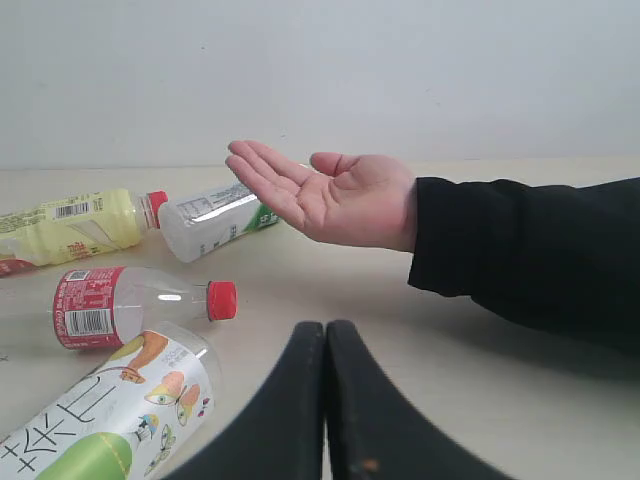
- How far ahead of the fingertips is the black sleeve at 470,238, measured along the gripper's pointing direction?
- Approx. 19.0 centimeters.
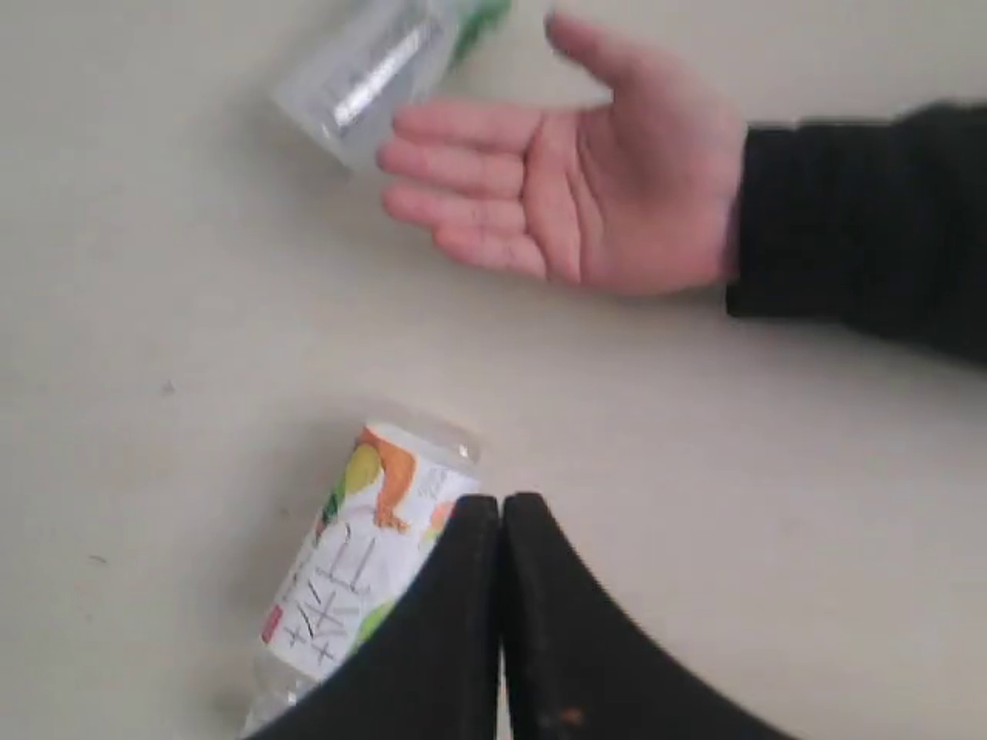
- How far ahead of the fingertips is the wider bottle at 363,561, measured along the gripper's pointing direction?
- Approx. 18.3 centimeters.
